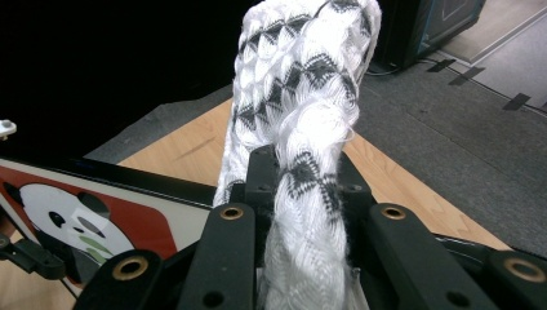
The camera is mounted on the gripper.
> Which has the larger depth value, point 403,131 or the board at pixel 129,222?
point 403,131
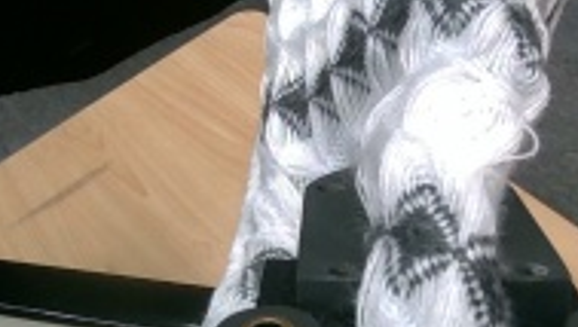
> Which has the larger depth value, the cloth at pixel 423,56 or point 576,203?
point 576,203
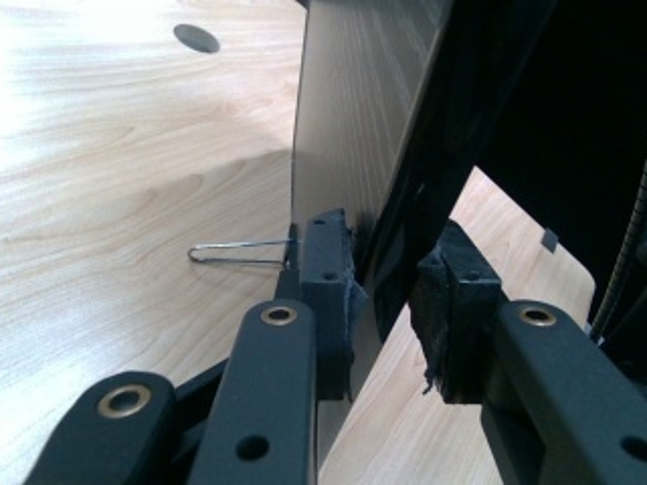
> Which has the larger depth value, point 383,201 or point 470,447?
point 470,447
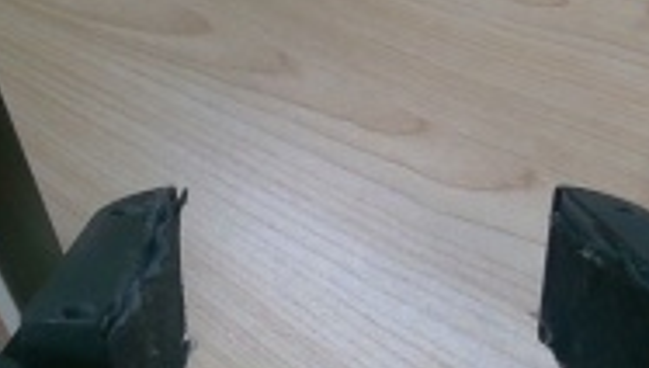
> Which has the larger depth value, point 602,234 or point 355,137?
point 355,137
